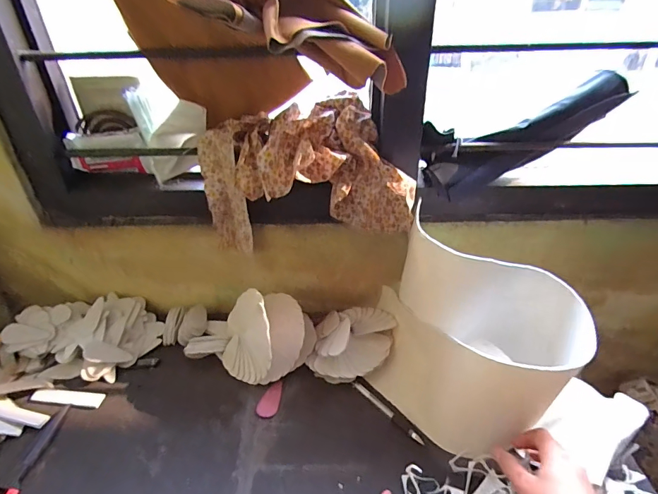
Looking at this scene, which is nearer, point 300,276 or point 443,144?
point 443,144

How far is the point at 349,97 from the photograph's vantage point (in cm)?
58.8

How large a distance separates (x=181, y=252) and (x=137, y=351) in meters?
0.177

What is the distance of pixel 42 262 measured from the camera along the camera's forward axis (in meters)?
0.677

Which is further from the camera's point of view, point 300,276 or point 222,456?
point 300,276

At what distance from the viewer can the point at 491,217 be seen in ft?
2.175

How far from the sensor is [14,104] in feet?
1.832

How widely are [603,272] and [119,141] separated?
85.2 cm

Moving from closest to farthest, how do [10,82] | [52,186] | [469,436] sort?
[469,436] < [10,82] < [52,186]

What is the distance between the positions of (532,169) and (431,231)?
0.208m

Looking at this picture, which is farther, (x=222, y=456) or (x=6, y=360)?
(x=6, y=360)

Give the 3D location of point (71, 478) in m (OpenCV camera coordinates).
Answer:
(-0.320, 0.288, 0.489)

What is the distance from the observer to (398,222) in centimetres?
64.2

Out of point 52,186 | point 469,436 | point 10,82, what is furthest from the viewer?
point 52,186

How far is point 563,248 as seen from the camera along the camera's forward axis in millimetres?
664

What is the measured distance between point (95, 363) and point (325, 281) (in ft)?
1.264

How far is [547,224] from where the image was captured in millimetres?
639

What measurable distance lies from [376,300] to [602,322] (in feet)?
1.481

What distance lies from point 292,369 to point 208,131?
1.241 feet

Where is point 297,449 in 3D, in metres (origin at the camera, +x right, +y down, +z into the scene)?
(-0.041, 0.266, 0.517)

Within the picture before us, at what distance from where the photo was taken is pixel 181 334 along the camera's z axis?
669 millimetres

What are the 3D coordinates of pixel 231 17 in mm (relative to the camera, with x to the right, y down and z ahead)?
(-117, -275, 472)

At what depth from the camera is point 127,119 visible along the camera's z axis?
61.2 centimetres
